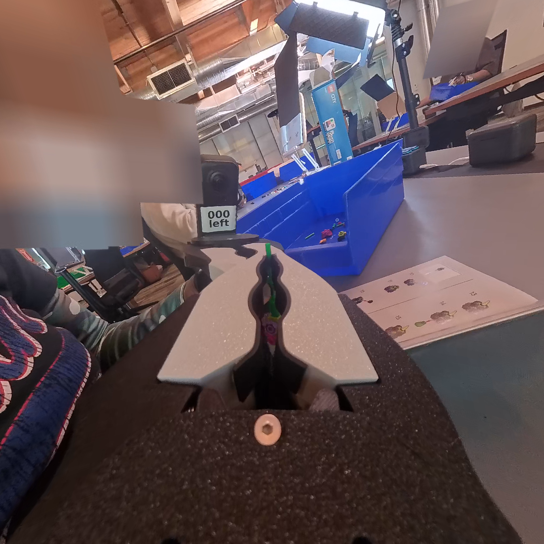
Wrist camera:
Question: Is pixel (399, 356) more distant from the camera than 0.1 meters?
Answer: No

Question: If I drew a straight line from pixel (343, 352) to pixel (163, 529), how long would it be?
Answer: 0.056 meters

Question: Estimate, in the real 3D scene, the distance from pixel (365, 18) to pixel (338, 135).
Answer: 0.289 meters

Question: Compare the depth of pixel (163, 529) and pixel (365, 18). Which is farther?
Answer: Pixel (365, 18)

Question: How far off is pixel (398, 162) from whoever took this picture?
Answer: 0.387 meters

Question: How much deeper does pixel (338, 135) sit in the image than pixel (455, 372)?
Answer: 0.601 meters

Question: Less than 0.1 meters from the camera: is that where pixel (343, 352) is?
Answer: Yes

